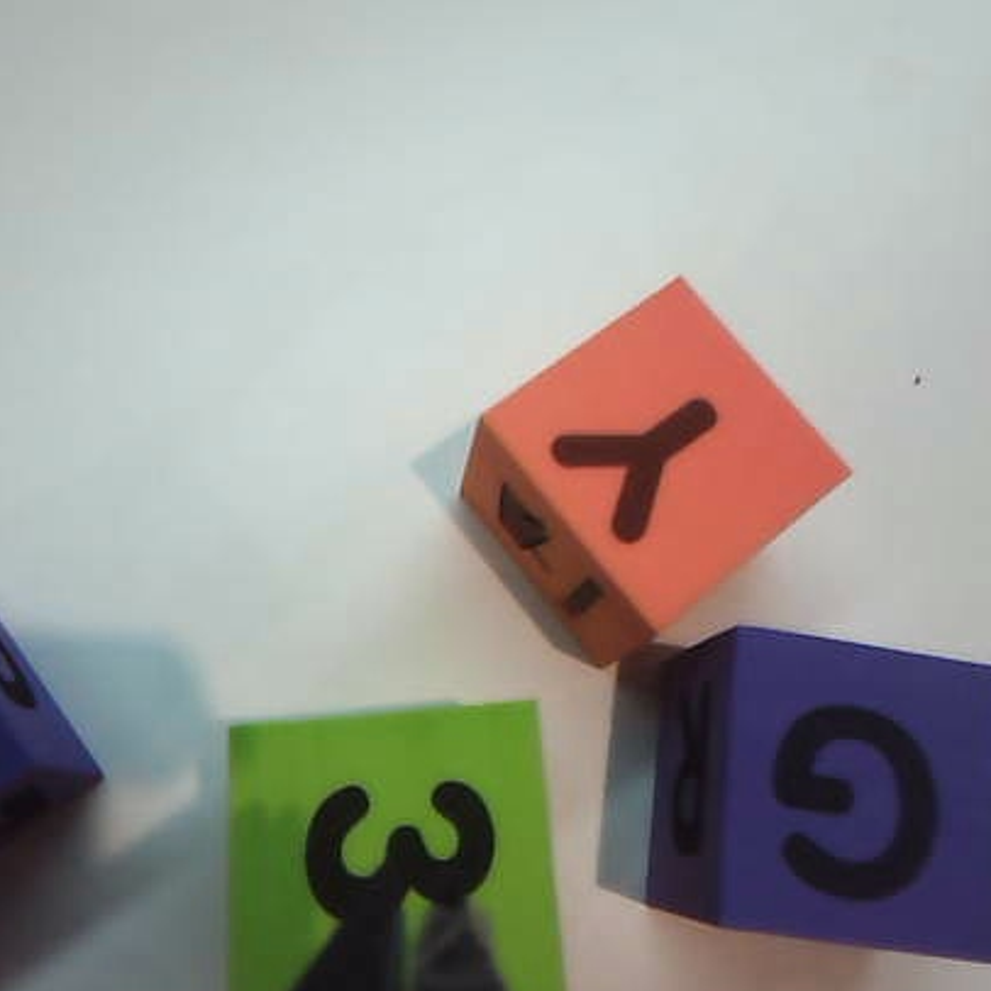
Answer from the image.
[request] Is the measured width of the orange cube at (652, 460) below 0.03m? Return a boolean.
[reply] False
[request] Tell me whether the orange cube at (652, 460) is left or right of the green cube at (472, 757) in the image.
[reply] Right
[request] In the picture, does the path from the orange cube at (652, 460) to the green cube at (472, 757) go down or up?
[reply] Down
